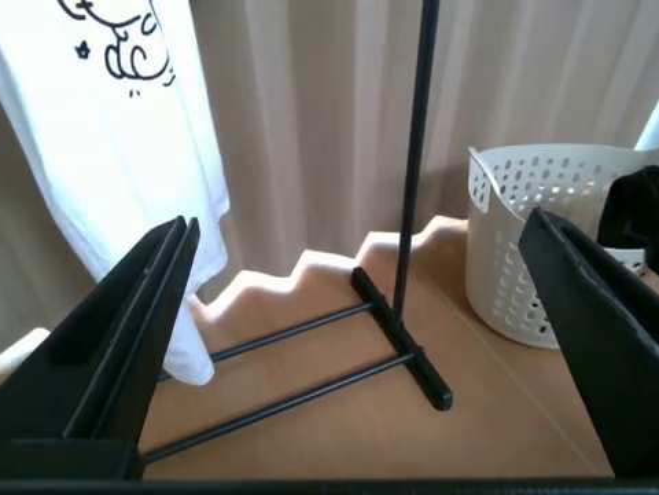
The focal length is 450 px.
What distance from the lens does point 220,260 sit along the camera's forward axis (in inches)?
27.96

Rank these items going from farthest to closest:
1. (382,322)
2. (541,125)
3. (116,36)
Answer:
(541,125) → (382,322) → (116,36)

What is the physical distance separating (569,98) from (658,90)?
360mm

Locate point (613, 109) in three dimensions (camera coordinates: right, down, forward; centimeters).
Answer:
(82.4, -40.2, 129.2)

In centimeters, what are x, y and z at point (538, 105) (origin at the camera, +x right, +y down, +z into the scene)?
(54.5, -37.1, 115.8)

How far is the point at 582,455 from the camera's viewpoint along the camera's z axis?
80.6cm

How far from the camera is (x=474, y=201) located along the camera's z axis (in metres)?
0.91

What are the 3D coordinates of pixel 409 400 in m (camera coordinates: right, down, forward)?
(0.162, 0.308, 0.896)

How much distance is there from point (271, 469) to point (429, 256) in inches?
27.69

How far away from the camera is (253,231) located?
105.1 centimetres

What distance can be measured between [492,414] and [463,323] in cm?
23.4

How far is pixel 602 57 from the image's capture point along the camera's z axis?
45.14 inches

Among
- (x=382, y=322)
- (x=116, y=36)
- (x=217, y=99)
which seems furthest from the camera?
(x=382, y=322)

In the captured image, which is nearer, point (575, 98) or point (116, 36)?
point (116, 36)

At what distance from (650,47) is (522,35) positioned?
0.48 m

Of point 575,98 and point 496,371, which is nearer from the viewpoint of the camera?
point 496,371

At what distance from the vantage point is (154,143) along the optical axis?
1.724 feet

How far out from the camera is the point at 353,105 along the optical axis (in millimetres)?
906

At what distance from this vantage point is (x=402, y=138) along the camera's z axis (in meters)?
1.08

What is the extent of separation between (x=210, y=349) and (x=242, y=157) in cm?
43.7

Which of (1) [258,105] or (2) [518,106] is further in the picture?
(2) [518,106]

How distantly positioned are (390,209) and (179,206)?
74.2 centimetres

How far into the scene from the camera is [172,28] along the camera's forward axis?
562 millimetres
